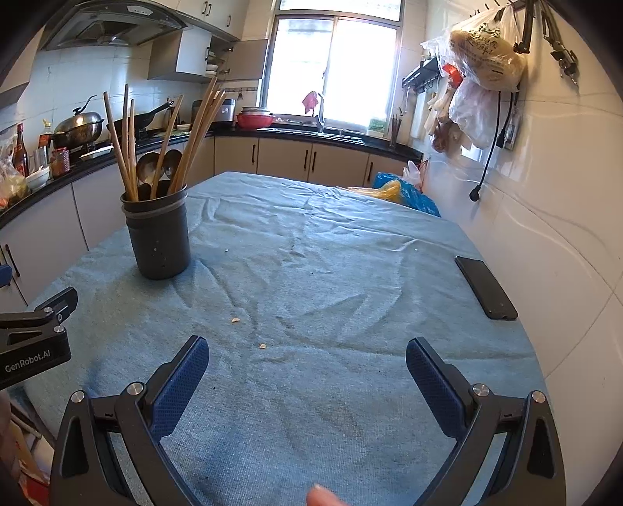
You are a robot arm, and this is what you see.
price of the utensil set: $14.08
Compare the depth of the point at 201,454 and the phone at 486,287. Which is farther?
phone at 486,287

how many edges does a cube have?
12 edges

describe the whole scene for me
it's a kitchen with white tiled walls, pale cabinets and a dark countertop running under a bright window. in front is a big surface covered with a wrinkled blue cloth, holding a pot of utensils on the left and a dark phone on the right. black gripper jaws with blue pads reach in from the bottom of the view.

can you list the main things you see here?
covered table, utensil holder, phone, gripper jaws, cabinets, sink, window, plastic bags

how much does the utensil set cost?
the utensil set costs $14.08.

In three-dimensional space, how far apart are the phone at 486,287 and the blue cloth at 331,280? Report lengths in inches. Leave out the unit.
10.9

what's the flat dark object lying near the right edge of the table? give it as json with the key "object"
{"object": "phone"}

